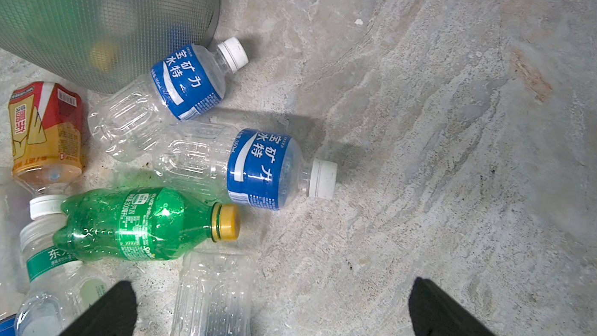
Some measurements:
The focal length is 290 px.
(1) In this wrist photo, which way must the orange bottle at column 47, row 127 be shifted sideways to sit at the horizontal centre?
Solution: right
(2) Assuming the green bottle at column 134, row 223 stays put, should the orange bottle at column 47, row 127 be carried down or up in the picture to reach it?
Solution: down
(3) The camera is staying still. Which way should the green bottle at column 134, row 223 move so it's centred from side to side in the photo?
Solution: right
